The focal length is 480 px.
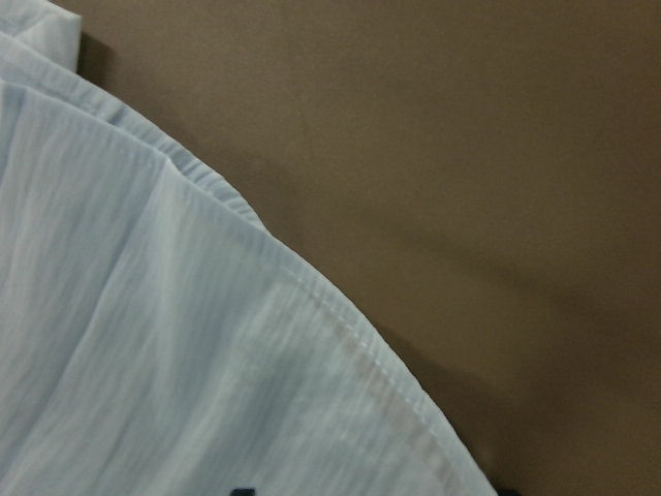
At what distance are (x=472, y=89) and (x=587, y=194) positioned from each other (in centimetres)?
4.8

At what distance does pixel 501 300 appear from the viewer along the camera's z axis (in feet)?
0.48

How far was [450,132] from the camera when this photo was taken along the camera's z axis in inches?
6.09

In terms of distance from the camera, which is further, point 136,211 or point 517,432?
point 136,211

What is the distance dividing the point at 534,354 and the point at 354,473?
2.60 inches

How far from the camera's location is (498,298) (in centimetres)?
14.7

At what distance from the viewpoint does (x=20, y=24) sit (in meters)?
0.19

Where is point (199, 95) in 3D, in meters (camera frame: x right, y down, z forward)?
(-0.048, -0.055, 0.175)

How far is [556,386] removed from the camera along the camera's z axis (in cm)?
14.2

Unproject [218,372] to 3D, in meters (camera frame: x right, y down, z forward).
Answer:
(-0.038, 0.042, 0.159)

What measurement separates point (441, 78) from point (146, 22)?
0.11 meters

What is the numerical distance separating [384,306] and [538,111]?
78 mm

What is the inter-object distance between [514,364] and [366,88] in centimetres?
10.1

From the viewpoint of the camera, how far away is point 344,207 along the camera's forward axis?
160mm

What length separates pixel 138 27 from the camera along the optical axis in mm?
183

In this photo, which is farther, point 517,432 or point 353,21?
point 353,21

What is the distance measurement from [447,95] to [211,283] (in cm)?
10.0

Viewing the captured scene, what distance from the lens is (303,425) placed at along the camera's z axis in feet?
0.50

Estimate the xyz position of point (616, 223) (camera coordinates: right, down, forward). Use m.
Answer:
(0.085, -0.007, 0.142)

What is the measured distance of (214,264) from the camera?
162mm
